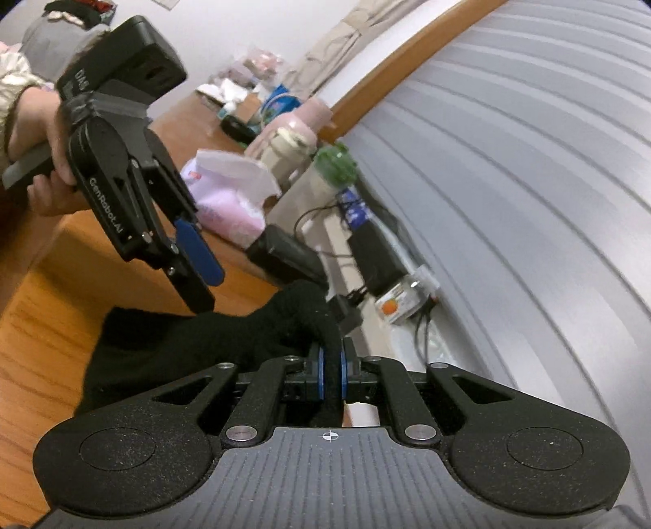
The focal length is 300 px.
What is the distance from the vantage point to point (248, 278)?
0.443 m

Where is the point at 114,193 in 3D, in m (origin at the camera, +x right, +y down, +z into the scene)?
(-0.109, -0.039, 0.120)

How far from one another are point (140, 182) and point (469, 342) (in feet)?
1.390

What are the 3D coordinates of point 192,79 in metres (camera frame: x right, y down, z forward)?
(-0.778, -1.070, 1.315)

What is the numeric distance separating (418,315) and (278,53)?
1614 millimetres

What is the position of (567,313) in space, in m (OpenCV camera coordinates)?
(0.306, 0.054, 0.309)

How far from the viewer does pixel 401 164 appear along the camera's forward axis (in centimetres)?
69.1

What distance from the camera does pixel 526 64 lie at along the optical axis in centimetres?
50.5

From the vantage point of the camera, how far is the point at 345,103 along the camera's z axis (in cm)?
92.4

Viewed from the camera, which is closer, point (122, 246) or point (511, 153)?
point (122, 246)

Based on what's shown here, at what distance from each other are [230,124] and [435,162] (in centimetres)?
61.5

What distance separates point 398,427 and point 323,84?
146.0 cm

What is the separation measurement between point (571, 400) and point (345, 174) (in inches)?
20.31

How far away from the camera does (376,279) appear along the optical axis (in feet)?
1.406

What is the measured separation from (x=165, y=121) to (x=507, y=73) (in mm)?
833

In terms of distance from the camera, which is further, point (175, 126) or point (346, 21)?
point (346, 21)

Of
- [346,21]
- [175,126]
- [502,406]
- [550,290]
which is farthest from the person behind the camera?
[346,21]

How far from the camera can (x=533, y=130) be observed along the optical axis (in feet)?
1.464

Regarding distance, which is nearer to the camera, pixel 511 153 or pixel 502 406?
pixel 502 406

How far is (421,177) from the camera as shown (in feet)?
2.035

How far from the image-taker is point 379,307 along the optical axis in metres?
0.410

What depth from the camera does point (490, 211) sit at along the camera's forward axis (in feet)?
1.520

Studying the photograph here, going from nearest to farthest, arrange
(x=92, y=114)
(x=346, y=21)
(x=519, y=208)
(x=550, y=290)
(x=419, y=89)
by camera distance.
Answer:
(x=92, y=114) < (x=550, y=290) < (x=519, y=208) < (x=419, y=89) < (x=346, y=21)
